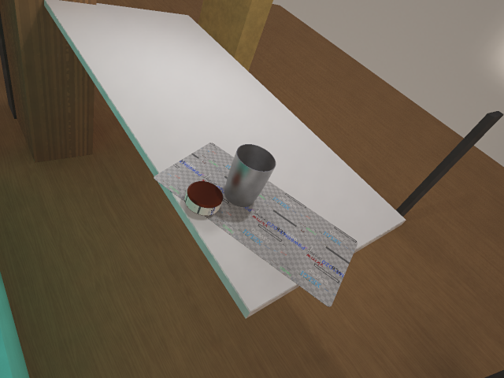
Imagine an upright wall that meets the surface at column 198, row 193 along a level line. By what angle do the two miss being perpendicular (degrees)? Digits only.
0
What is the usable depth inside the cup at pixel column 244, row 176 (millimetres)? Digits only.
126
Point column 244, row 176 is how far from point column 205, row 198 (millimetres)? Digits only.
101
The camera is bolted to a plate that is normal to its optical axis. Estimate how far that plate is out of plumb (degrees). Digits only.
40
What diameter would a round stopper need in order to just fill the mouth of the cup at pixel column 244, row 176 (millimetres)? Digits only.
94
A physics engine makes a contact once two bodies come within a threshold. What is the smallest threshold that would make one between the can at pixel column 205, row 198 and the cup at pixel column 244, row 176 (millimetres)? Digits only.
21
